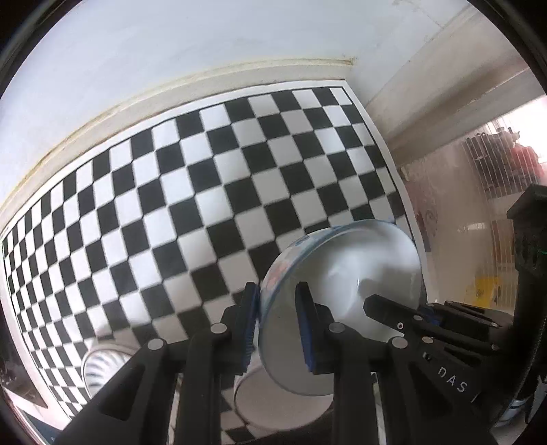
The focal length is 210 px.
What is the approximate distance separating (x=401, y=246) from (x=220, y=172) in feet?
0.71

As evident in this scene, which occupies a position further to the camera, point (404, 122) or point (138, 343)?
point (404, 122)

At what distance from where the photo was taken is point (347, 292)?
0.489 feet

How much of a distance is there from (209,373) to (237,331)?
1.13 inches

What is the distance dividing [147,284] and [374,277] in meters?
0.25

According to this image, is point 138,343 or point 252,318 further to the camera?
point 138,343

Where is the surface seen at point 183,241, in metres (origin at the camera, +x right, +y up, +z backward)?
(-0.110, -0.011, -0.236)

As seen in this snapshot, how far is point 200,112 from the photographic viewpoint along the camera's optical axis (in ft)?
0.82

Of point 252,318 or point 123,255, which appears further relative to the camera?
point 123,255

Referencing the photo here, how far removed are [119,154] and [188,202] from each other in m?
0.14

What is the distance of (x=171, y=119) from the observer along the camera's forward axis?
242 mm

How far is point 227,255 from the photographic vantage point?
0.24m

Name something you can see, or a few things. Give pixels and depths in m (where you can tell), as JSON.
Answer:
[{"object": "checkerboard mat", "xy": [205, 192], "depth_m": 0.247}, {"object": "striped dish", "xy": [103, 366]}, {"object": "pale wall", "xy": [171, 51]}, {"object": "white dish", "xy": [274, 404]}, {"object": "white bowl", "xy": [345, 270], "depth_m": 0.149}]

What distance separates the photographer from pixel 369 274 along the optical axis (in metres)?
0.14

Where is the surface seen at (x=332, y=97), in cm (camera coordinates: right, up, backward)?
(10.0, 23.3, -29.5)

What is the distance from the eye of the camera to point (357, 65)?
1.020 feet

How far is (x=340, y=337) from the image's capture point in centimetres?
7.1

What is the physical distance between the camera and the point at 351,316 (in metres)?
0.15
